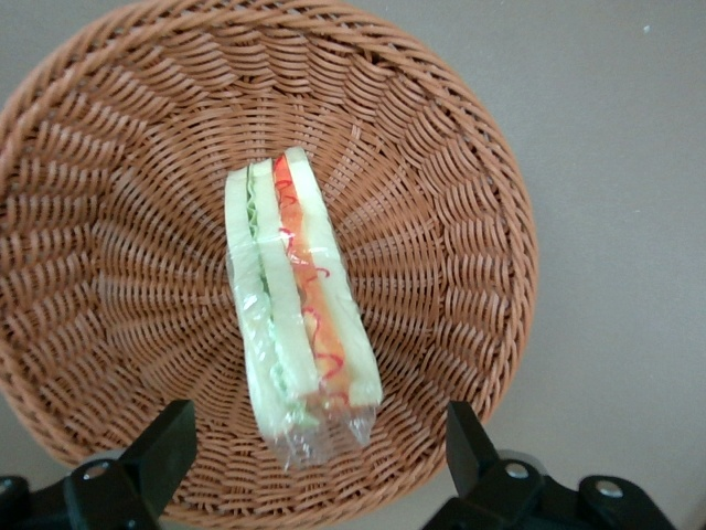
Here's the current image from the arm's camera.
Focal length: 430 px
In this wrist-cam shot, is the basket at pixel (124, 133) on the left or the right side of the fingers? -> Left
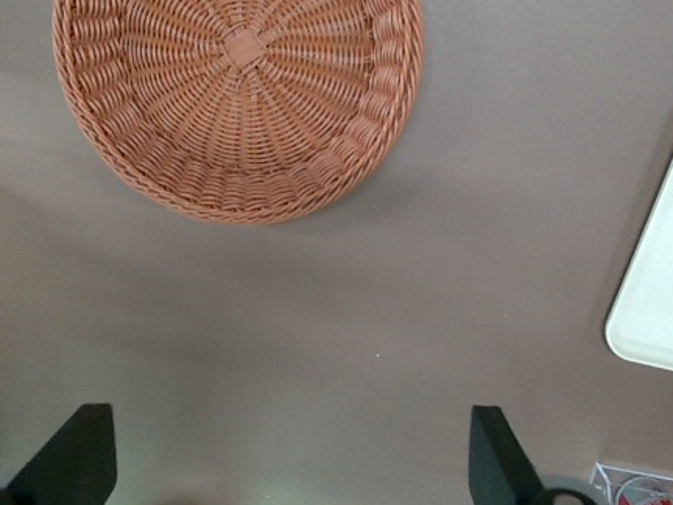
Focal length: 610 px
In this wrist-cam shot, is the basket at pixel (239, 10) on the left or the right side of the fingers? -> Left
